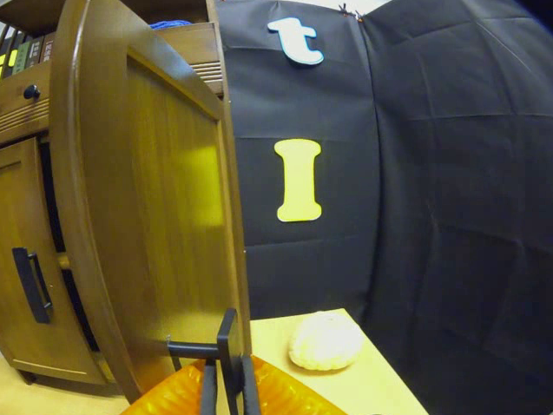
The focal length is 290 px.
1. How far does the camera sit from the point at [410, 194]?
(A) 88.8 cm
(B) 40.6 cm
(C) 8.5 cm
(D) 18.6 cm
(A)
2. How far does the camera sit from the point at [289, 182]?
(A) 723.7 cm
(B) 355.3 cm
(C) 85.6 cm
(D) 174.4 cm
(C)
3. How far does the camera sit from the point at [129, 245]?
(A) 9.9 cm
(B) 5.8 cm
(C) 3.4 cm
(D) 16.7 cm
(A)
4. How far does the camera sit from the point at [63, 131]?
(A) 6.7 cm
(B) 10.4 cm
(A)
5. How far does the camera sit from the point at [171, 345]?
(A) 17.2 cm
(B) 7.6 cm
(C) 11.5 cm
(C)
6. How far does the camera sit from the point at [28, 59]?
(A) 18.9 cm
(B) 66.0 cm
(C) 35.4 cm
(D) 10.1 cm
(C)
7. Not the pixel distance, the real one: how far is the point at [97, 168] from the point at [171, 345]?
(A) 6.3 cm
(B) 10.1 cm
(B)
